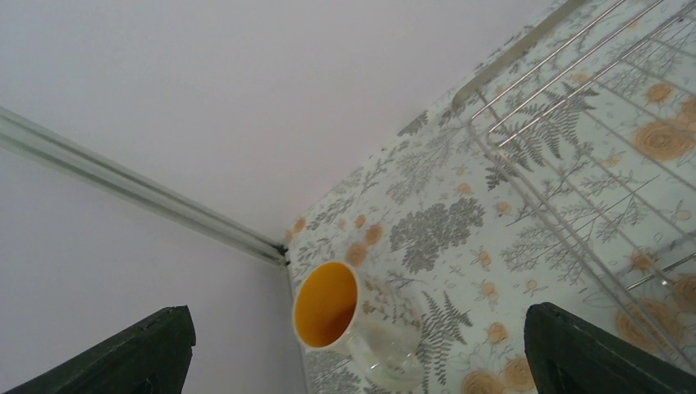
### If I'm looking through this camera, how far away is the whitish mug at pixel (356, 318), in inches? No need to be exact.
Roughly 12 in.

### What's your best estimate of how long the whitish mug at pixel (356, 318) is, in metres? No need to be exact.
Roughly 0.14 m.

